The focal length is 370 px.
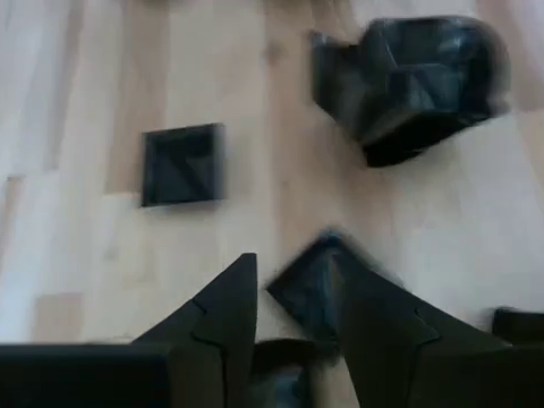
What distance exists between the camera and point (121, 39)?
0.338 meters

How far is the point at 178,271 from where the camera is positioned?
0.251 metres

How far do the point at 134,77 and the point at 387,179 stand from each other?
0.231m

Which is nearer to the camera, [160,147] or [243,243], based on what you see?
[243,243]

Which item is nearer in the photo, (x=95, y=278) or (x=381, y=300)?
(x=381, y=300)

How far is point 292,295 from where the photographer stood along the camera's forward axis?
23.3cm

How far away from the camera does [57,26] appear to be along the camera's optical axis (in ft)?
1.158

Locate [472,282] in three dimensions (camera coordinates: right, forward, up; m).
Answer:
(0.125, 0.232, -0.049)

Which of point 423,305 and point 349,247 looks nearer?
point 423,305

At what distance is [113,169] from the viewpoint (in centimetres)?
28.6

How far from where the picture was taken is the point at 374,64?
0.741 ft

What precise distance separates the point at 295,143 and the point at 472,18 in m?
0.185

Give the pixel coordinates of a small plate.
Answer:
(326,288)

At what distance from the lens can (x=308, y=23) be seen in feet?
1.059

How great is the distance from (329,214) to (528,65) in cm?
19.7

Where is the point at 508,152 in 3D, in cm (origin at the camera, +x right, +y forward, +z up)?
(16.6, 26.1, 3.6)

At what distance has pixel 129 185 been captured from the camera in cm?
27.9

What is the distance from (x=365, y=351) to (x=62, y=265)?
0.250 meters
